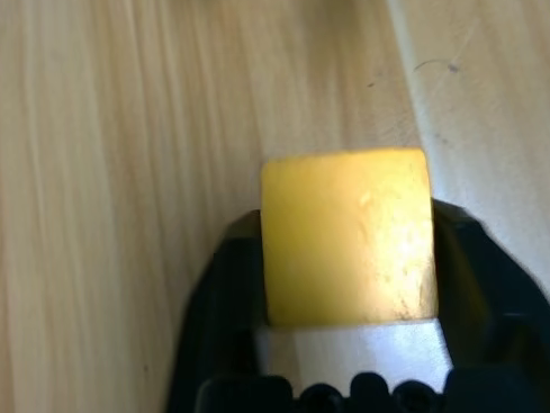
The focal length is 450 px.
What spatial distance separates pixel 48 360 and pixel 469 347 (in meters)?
0.200

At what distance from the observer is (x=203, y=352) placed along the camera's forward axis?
3.03 inches

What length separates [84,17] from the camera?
0.248m

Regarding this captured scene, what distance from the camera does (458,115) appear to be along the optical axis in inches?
8.87

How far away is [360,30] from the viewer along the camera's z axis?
237 mm

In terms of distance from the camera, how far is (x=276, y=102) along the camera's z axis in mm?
233

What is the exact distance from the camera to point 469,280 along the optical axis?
0.088 metres

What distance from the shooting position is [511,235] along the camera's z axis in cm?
21.3

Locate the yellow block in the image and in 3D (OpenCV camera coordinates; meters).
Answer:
(346, 236), at (0.016, 0.007, 0.101)

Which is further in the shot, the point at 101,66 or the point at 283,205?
the point at 101,66

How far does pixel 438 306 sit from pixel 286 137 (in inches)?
5.61

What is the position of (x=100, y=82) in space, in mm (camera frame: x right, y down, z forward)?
(-94, -67, 241)

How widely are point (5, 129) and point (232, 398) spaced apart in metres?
0.235

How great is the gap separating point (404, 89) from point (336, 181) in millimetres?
147

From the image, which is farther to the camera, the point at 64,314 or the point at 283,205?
the point at 64,314

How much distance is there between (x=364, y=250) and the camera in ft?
0.331

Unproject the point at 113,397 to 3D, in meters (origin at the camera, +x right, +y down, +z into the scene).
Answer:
(-0.076, 0.090, 0.210)
